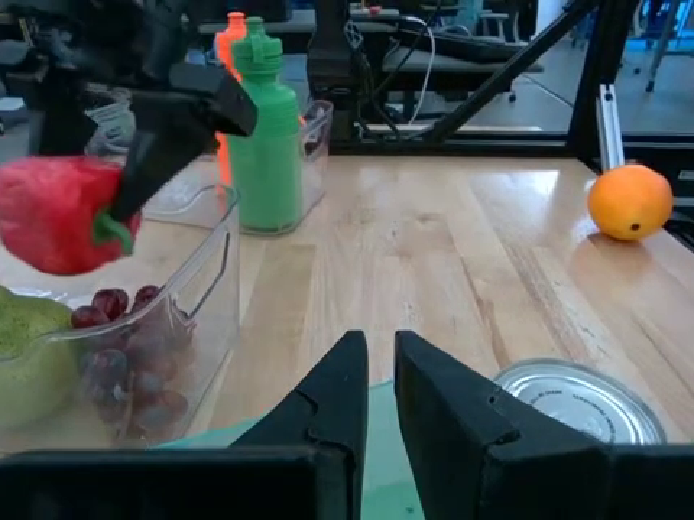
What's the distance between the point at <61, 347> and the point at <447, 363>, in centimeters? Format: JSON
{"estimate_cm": 18.3}
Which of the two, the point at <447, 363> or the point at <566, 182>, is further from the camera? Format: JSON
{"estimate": "point at <566, 182>"}
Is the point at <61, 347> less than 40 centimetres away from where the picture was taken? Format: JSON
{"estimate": true}
